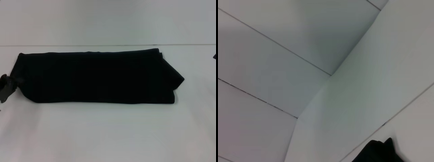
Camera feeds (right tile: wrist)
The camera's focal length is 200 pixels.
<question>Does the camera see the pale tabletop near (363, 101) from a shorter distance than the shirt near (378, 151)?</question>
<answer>no</answer>
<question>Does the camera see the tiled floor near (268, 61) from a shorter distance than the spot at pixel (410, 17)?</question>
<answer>no</answer>
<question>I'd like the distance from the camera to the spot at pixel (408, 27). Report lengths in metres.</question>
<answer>About 0.578 metres.</answer>
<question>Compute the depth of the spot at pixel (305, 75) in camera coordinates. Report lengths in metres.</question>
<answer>The spot at pixel (305, 75) sits about 1.045 metres away.</answer>
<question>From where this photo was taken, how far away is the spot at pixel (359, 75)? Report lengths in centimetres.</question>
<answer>It's roughly 71.1 centimetres from the lens.</answer>
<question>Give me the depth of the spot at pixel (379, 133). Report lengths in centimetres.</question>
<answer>44.2 centimetres from the camera.</answer>
